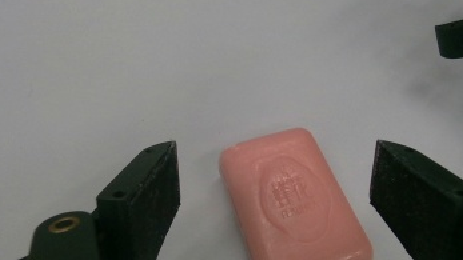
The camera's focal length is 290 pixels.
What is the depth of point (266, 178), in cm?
14.0
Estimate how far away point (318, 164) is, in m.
0.146
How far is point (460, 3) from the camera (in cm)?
27.6
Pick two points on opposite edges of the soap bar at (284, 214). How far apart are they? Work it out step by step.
True size ≈ 5.2 cm
Endpoints: (241, 230), (343, 194)
Apparent size = √((343 − 241)² + (230 − 194)²) = 108 px
